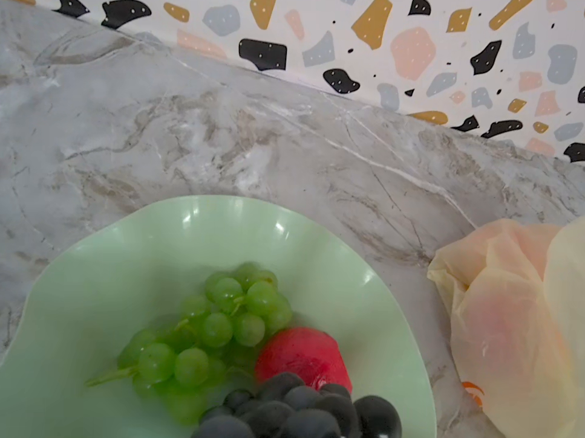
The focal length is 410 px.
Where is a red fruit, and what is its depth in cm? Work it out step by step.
Location: (301, 350)
Edges: (261, 352), (344, 363)
Span in the image = sqrt((344 - 261)^2 + (363 - 352)^2) = 84 px
Physical span ≈ 4.9 cm
Depth = focal length * physical span / span in the image = 410 * 4.9 / 84 = 23.9 cm
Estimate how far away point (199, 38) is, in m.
0.448
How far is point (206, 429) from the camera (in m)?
0.101
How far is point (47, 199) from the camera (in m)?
0.289
